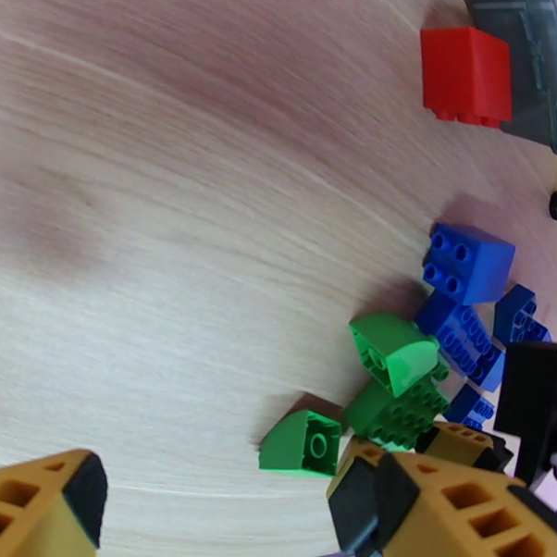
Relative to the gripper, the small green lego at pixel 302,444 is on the right.
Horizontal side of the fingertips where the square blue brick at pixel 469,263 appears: right
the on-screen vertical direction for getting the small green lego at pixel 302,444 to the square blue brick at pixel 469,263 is up
